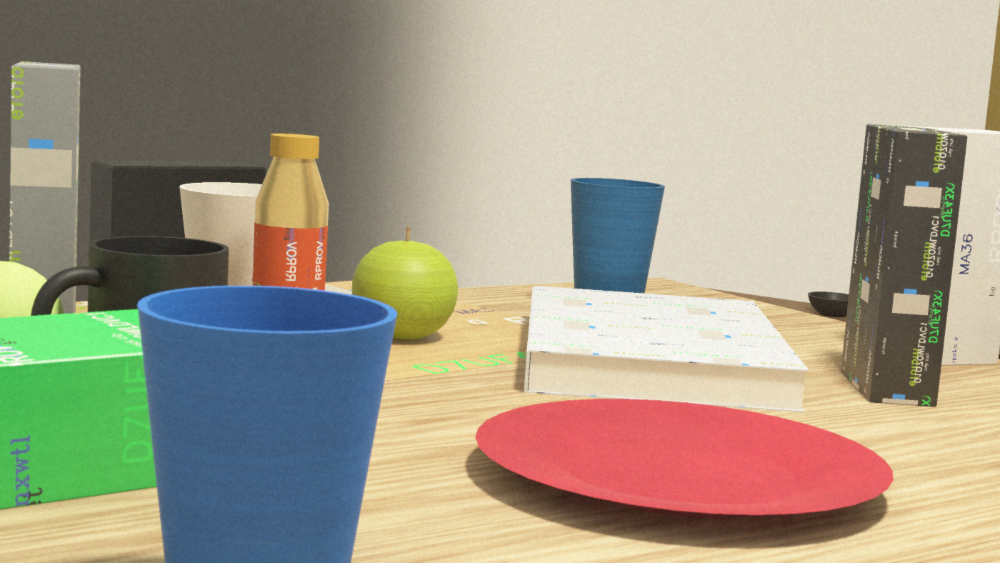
The depth of the box @ x=903, y=263 is 87.4 centimeters.
Along the camera's viewing axis, the plate @ x=684, y=457 is 72.1 centimeters out.
The depth at the surface at x=86, y=434 is 60.8 centimeters.
The depth at the bottle @ x=291, y=217 is 89.3 centimeters.
A straight line from the box @ x=903, y=263 to the bottle @ x=291, y=217 would be 37.1 centimeters long.
Between the cup @ x=613, y=232 and the surface at x=334, y=487, the lens is nearest to the surface at x=334, y=487.
